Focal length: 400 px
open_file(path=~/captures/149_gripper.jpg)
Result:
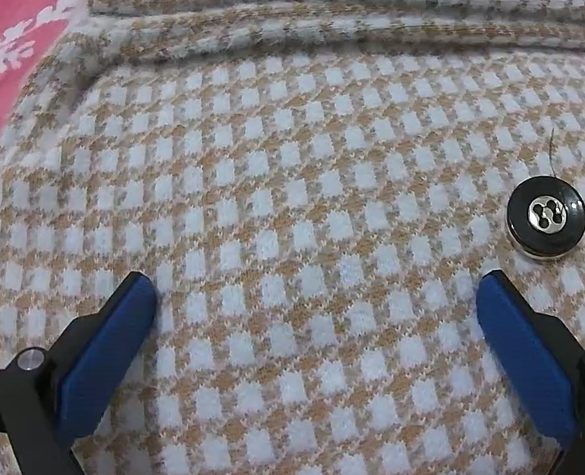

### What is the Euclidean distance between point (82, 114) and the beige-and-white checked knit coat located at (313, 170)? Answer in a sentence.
Taking depth into account, point (82, 114) and the beige-and-white checked knit coat located at (313, 170) are 8.6 cm apart.

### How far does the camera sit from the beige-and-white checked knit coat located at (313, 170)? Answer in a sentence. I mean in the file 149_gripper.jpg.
The camera sees the beige-and-white checked knit coat located at (313, 170) at a depth of 11.7 cm.

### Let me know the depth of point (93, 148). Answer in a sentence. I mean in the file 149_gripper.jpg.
Along the camera's viewing axis, point (93, 148) is 12.1 cm out.

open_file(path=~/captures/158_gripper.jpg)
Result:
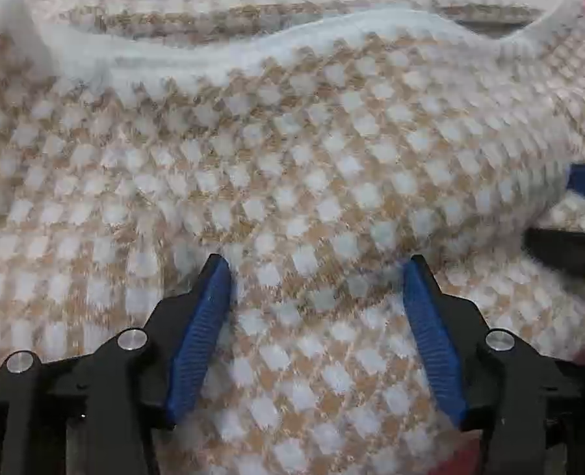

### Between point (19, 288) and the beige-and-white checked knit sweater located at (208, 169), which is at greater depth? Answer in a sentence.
Of the two, point (19, 288) and the beige-and-white checked knit sweater located at (208, 169), the farther is the beige-and-white checked knit sweater located at (208, 169).

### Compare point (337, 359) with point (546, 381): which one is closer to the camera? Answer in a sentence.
Looking at point (337, 359) and point (546, 381), what sits nearer the lens is point (546, 381).

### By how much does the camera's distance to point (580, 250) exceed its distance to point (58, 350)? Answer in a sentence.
Subtracting the depth of point (58, 350) from that of point (580, 250) gives 2.6 cm.

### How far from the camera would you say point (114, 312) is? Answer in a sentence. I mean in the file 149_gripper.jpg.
Relative to the camera, point (114, 312) sits at a depth of 8.8 cm.

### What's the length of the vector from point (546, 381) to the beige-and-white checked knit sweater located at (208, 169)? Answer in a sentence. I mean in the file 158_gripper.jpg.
The Euclidean distance from point (546, 381) to the beige-and-white checked knit sweater located at (208, 169) measures 11.2 cm.

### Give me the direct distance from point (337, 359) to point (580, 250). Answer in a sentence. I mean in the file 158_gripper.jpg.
The Euclidean distance from point (337, 359) to point (580, 250) measures 9.4 cm.

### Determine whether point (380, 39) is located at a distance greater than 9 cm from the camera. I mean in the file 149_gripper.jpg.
Yes.

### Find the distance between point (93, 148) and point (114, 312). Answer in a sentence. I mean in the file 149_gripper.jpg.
The direct distance between point (93, 148) and point (114, 312) works out to 6.3 cm.

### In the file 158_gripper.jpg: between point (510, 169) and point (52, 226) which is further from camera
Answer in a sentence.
Between point (52, 226) and point (510, 169), the one that lies farther from the camera is point (510, 169).

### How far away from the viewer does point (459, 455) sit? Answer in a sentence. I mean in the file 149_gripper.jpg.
The distance from the camera to point (459, 455) is 8.4 cm.

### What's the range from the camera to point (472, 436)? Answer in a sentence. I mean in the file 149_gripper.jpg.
The depth at point (472, 436) is 8.5 cm.

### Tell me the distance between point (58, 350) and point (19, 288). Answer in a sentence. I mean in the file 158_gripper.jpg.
Point (58, 350) and point (19, 288) are 2.2 cm apart.

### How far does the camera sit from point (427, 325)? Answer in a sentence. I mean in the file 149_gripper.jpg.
Seen from the camera, point (427, 325) lies at a depth of 9.9 cm.

